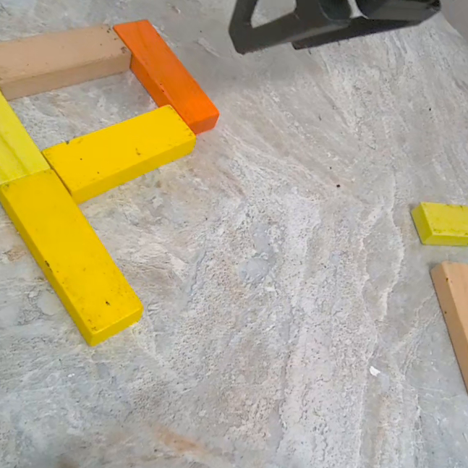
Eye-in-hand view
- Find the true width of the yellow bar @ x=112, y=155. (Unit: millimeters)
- 33 mm.
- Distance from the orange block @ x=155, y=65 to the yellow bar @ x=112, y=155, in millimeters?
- 83 mm.
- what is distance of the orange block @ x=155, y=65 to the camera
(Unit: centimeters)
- 32.9 cm.
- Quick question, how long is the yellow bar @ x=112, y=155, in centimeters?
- 8.4 cm.
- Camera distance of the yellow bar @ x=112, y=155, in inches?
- 11.1 in.
